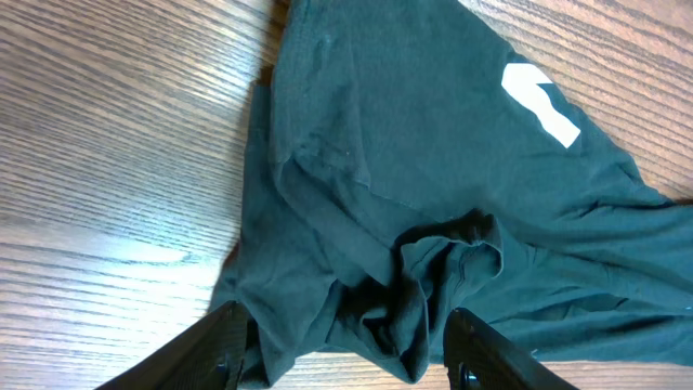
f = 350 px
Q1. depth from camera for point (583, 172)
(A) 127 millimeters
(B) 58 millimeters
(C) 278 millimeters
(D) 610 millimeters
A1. (C) 278 millimeters

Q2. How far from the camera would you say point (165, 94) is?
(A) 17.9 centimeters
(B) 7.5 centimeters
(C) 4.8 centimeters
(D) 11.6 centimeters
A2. (A) 17.9 centimeters

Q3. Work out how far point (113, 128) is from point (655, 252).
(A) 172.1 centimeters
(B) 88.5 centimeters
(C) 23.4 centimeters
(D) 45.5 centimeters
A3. (D) 45.5 centimeters

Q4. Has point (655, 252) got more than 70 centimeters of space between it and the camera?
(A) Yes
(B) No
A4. (B) No

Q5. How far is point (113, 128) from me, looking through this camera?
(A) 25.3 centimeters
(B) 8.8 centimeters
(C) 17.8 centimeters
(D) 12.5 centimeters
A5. (C) 17.8 centimeters

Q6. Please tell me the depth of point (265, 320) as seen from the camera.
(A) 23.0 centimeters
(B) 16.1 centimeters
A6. (A) 23.0 centimeters

